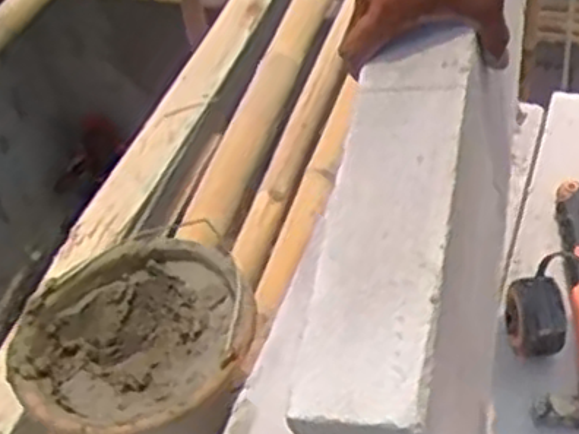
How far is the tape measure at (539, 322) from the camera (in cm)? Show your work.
Opposite edges: (536, 275), (536, 357)
Physical size ≈ 7.2 cm
Apparent size = 357 − 275 = 82 px
Focal length ≈ 910 px
Depth = focal length × physical size / apparent size = 910 × 7.2 / 82 = 79.9 cm
